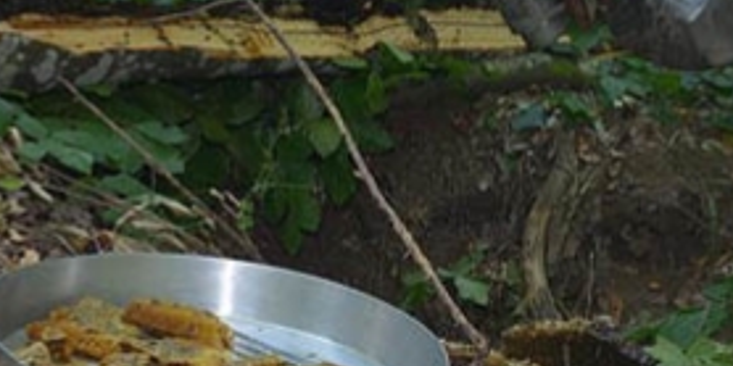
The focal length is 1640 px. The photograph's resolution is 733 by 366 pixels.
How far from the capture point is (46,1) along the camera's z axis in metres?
4.59

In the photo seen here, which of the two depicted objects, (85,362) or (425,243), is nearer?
(85,362)

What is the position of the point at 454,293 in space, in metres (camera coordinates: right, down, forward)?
(0.27, 0.34, 5.05)

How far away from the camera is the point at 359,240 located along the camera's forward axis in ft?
17.1

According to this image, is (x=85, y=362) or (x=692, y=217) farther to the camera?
(x=692, y=217)

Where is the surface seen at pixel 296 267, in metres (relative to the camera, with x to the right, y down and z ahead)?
(-0.22, 0.26, 5.14)

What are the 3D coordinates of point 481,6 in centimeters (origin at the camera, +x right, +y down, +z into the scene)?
(38, -59, 545)

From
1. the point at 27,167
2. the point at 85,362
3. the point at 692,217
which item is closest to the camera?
the point at 85,362

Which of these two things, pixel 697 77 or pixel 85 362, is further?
pixel 697 77

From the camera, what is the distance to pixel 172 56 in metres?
4.59

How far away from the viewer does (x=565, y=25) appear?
4.93 m

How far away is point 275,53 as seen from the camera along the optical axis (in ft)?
15.6

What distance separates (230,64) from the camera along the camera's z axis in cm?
470

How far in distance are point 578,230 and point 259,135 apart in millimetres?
1030

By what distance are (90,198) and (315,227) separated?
867mm

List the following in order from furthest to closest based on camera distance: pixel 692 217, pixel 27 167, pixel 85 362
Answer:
pixel 692 217
pixel 27 167
pixel 85 362

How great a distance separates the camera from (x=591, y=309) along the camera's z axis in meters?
5.01

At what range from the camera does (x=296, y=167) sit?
488 cm

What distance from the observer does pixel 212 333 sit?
3255mm

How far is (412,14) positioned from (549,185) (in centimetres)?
70

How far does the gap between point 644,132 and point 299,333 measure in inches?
83.7

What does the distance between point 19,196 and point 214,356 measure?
1153 millimetres

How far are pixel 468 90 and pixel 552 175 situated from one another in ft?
1.29
